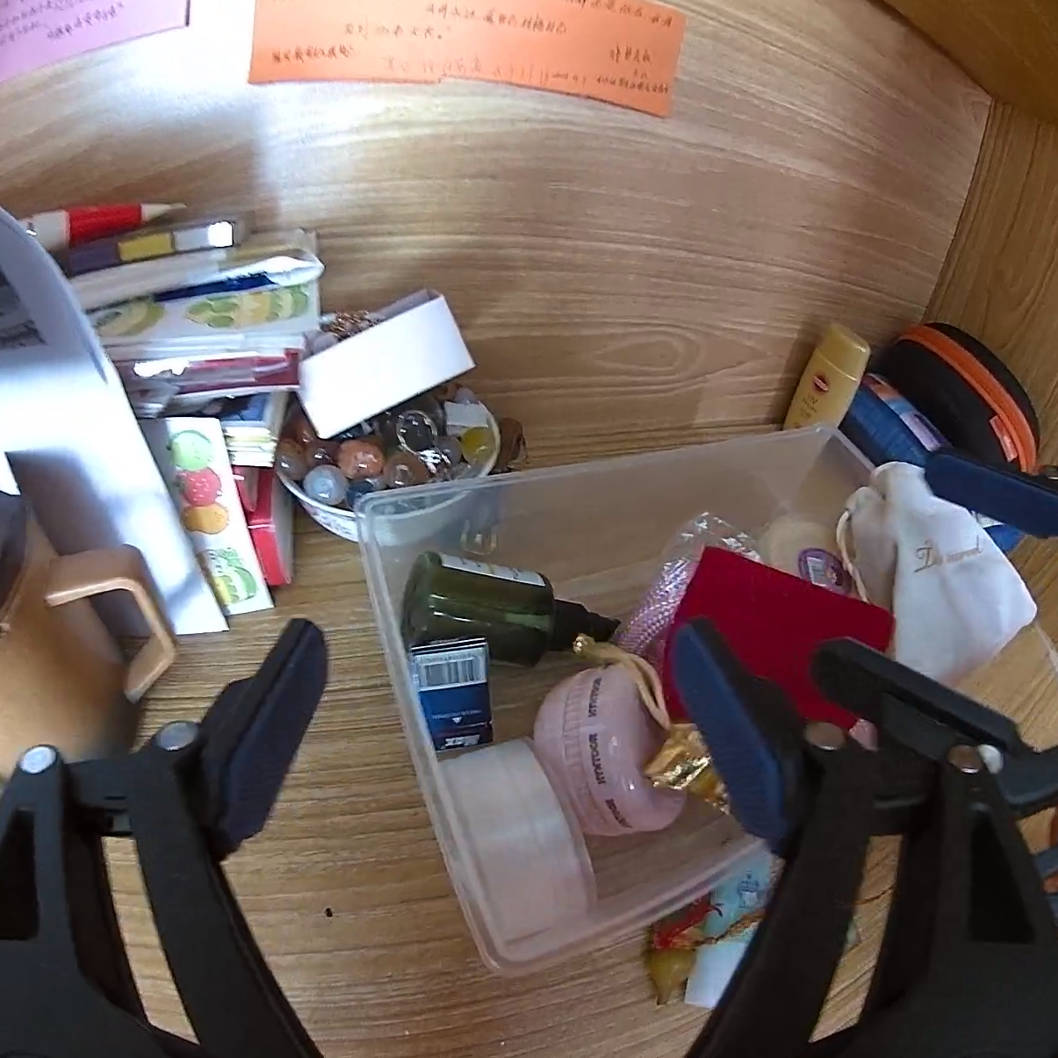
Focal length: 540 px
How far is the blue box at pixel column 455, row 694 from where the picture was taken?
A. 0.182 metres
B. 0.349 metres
A
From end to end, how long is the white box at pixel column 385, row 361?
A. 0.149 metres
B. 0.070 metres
B
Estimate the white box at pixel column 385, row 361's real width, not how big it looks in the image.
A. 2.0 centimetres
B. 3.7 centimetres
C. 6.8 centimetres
B
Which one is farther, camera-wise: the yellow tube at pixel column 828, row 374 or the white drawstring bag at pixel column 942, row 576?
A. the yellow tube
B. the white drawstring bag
A
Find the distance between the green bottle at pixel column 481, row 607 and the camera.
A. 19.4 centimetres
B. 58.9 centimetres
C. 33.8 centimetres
A
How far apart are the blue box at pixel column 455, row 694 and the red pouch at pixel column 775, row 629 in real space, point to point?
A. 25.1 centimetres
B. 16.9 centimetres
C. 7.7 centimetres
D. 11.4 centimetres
D
